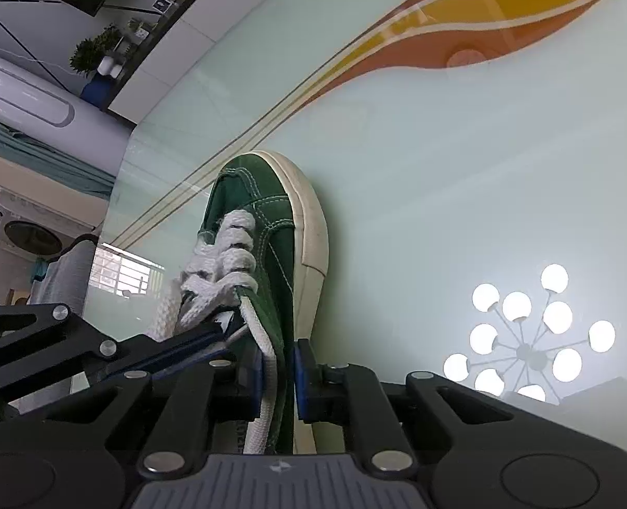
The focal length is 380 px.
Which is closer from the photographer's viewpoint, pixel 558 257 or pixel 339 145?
pixel 558 257

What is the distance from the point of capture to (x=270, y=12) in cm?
53.8

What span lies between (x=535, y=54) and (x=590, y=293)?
0.169 metres

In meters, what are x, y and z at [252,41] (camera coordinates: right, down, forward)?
(-0.089, -0.332, 0.536)

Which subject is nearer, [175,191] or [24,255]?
[175,191]

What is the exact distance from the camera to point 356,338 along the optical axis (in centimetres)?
23.7

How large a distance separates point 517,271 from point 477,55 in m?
0.170

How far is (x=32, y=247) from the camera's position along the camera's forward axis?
2503 millimetres

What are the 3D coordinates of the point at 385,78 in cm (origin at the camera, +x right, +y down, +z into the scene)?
(6.4, -15.0, 30.6)

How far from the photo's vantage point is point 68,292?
988 mm

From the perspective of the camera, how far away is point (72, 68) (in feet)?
6.398

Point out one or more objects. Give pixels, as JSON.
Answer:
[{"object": "green suede shoe", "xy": [271, 231]}]

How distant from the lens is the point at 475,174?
0.727 feet

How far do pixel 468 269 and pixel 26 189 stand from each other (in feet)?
9.097

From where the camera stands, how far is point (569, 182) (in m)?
0.178

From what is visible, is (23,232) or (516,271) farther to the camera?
(23,232)

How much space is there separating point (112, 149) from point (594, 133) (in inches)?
98.15

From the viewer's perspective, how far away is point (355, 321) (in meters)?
0.243
